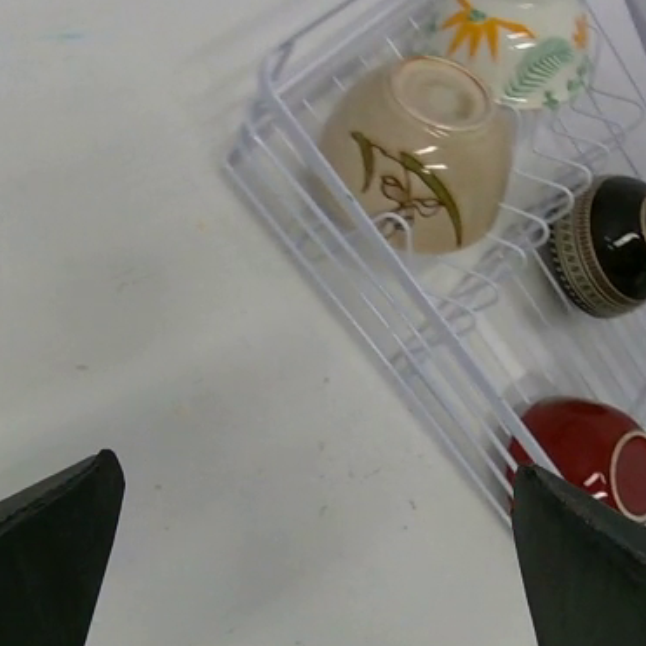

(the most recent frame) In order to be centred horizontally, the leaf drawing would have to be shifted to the left.
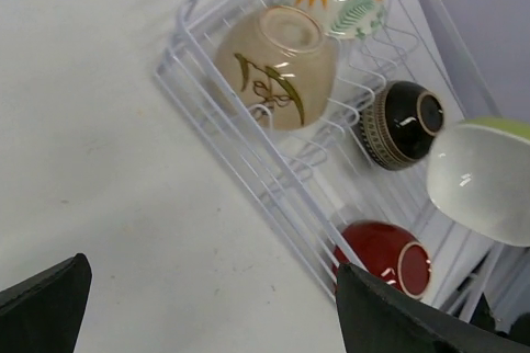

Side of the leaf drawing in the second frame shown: right.
